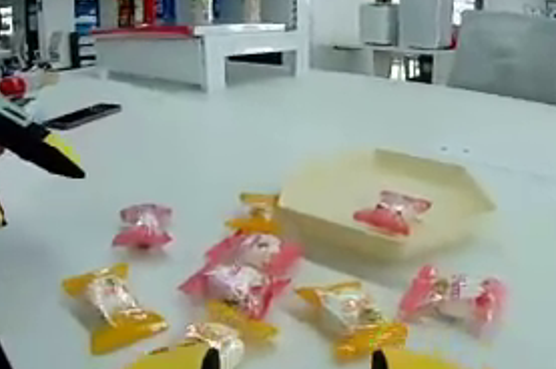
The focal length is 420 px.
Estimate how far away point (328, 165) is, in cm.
47.8
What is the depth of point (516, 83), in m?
1.404
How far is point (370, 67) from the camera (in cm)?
328.0
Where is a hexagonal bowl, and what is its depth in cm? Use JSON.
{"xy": [342, 185], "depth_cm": 46.5}
